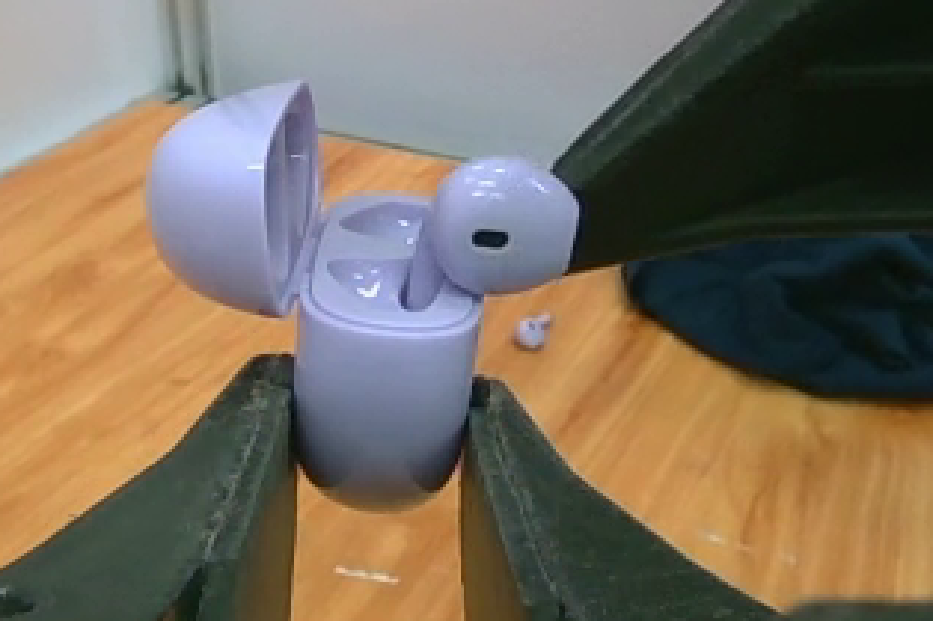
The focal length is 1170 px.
Question: How wide does the hand have to open to take the pale purple earbud at (500, 224)? Answer in a sentence.
Answer: The width across the pale purple earbud at (500, 224) works out to 1.8 cm.

Question: Determine the distance from the pale purple earbud at (500, 224) to the pale purple charging case at (381, 372). Answer in a sentence.
Answer: The direct distance between the pale purple earbud at (500, 224) and the pale purple charging case at (381, 372) works out to 2.0 cm.

